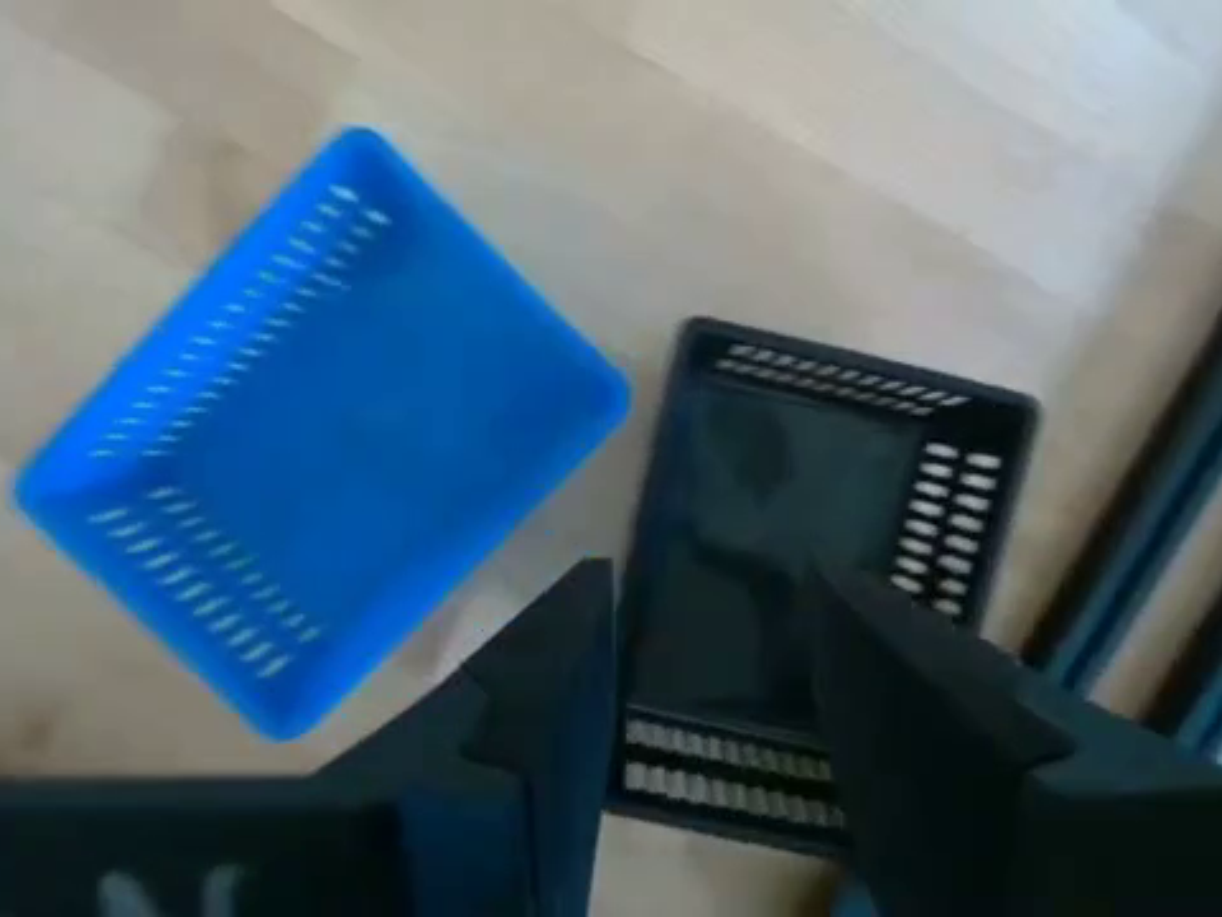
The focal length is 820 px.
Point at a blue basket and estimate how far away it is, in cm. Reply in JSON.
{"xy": [362, 398], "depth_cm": 29.1}
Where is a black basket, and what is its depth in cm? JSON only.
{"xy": [838, 457], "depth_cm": 30.2}
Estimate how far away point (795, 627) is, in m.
0.308
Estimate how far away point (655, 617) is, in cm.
30.6
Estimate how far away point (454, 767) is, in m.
0.057
